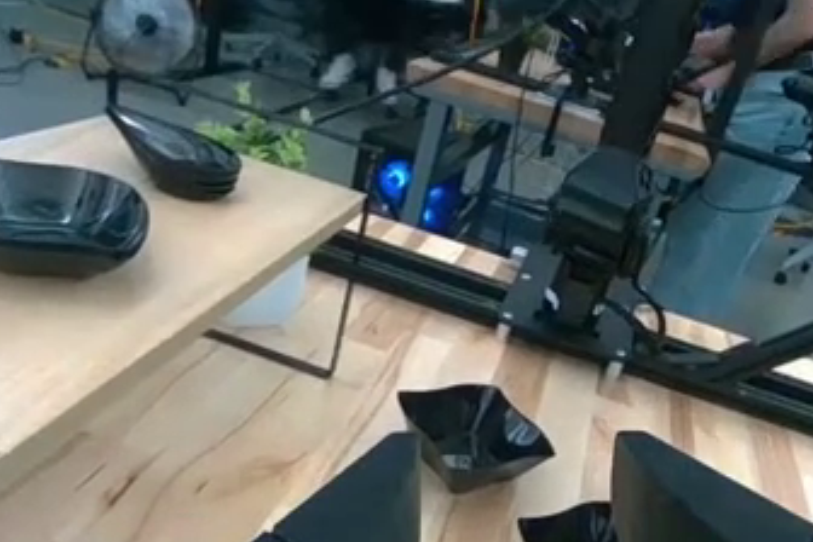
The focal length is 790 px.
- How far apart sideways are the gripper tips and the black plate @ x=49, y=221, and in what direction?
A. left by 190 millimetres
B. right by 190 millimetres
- A. left by 190 millimetres
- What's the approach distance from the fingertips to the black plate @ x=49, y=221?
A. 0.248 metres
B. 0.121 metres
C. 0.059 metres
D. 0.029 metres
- A. 0.248 metres
